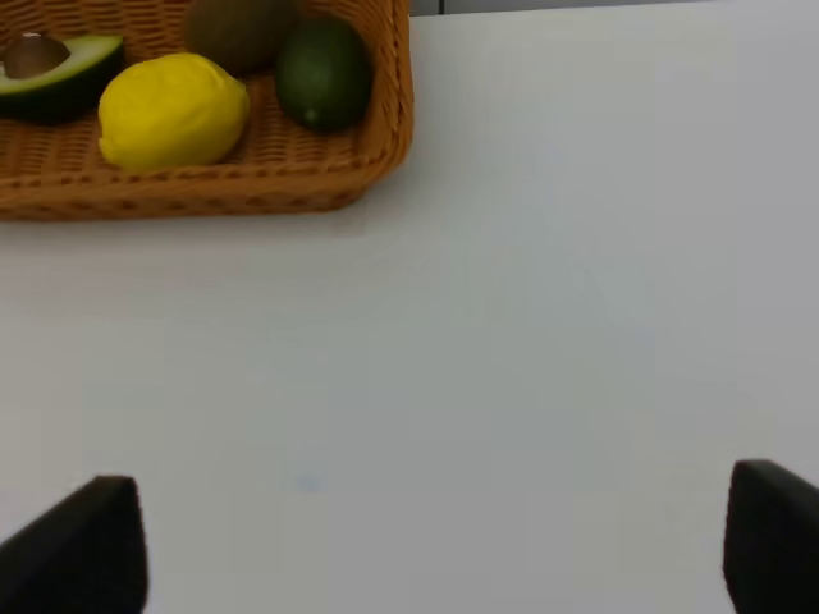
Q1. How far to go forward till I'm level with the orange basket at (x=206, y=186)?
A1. 30.5 cm along the approach axis.

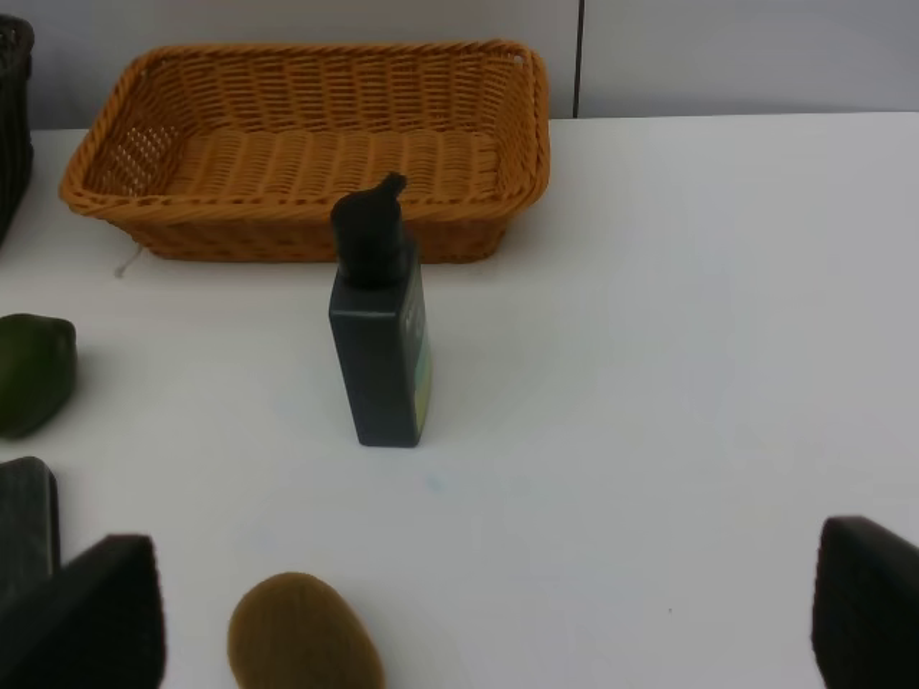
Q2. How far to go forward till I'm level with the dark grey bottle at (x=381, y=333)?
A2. 26.2 cm along the approach axis.

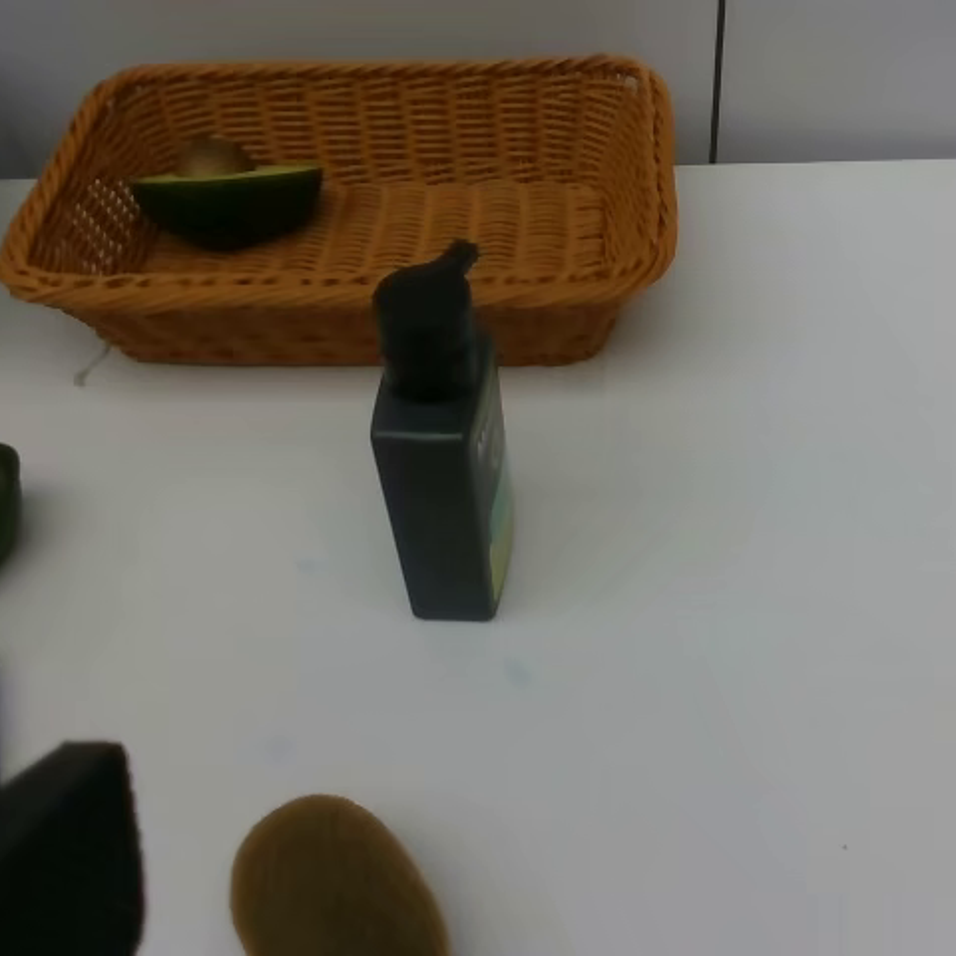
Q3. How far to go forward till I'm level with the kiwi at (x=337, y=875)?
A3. 18.8 cm along the approach axis.

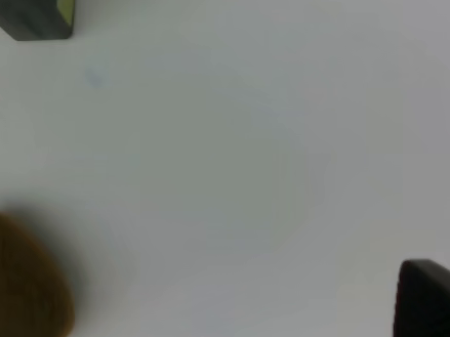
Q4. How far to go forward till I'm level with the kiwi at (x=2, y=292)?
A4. 14.8 cm along the approach axis.

